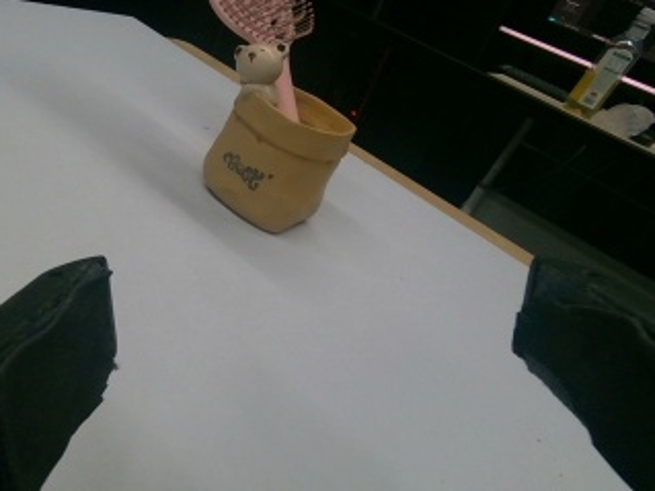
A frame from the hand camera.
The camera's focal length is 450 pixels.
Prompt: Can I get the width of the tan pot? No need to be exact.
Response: 3 inches

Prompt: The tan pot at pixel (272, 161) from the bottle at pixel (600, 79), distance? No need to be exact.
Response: 46 inches

